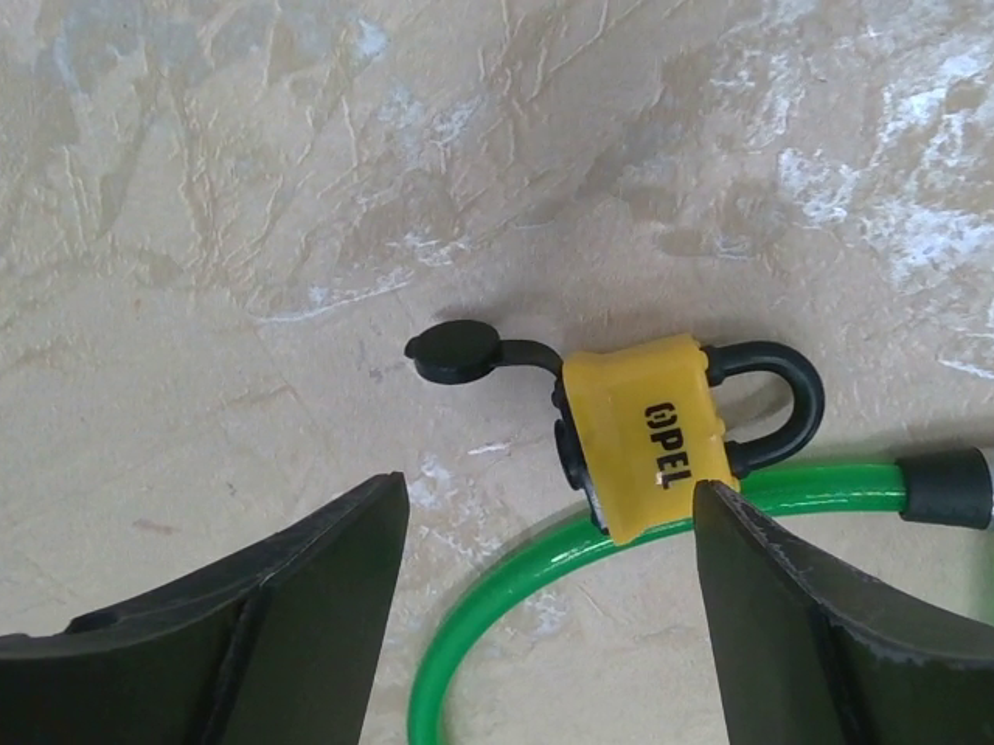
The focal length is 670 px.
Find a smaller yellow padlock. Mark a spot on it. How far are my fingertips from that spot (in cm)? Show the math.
Where the fingertips would meet: pixel (547, 488), depth ≈ 14.8 cm
Smaller yellow padlock: pixel (639, 426), depth ≈ 16.2 cm
Ahead = object depth - fingertip depth = 16.2 - 14.8 = 1.4 cm
Right of the fingertips ≈ 2.1 cm
Down from the fingertips ≈ -1.3 cm
Distance = sqrt(ahead^2 + right^2 + down^2) = sqrt(1.4^2 + 2.1^2 + (-1.3)^2) = 2.8 cm
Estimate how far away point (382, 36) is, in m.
0.16
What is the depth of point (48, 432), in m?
0.21
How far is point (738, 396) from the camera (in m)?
0.18
